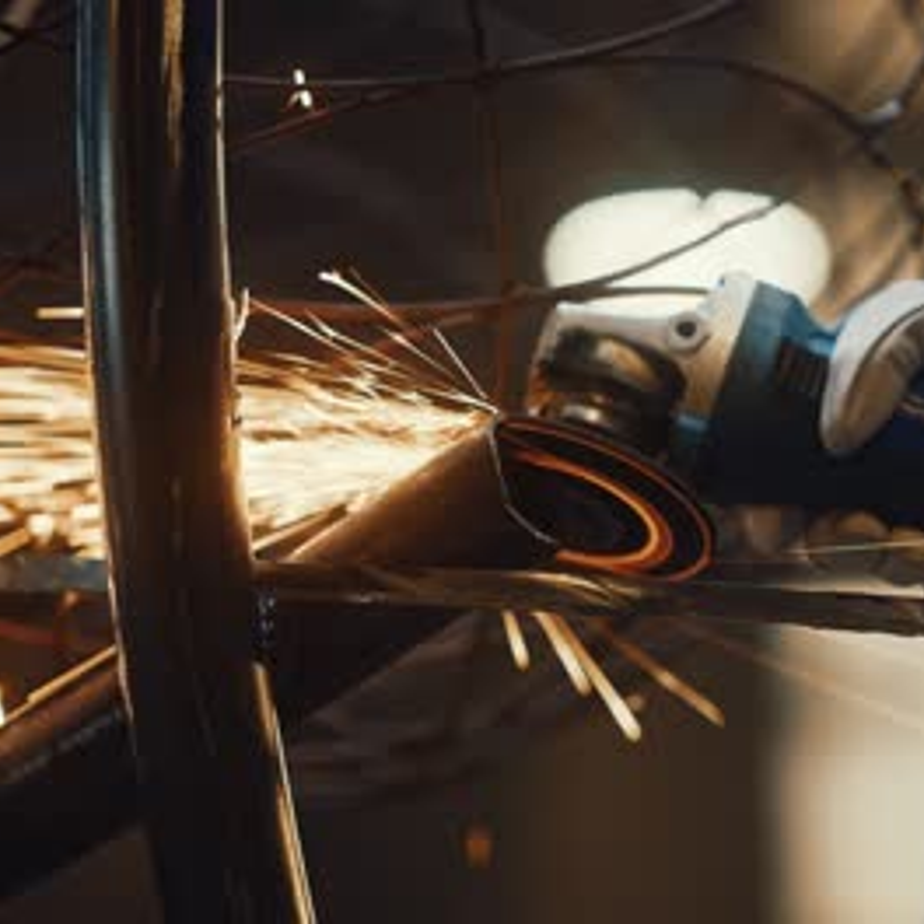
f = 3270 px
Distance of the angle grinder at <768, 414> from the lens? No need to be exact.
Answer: It's about 1.7 m away.
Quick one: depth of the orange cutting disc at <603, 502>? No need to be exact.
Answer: That's 1.5 m.
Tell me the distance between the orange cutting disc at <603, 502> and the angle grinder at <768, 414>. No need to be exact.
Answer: My estimate is 0.2 m.
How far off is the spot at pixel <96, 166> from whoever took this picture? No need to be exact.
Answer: Approximately 1.3 m.
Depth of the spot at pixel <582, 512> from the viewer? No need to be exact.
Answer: About 1.5 m.
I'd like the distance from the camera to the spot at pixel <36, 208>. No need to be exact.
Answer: Roughly 2.4 m.
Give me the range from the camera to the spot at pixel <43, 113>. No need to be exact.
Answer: I'd say 2.4 m.
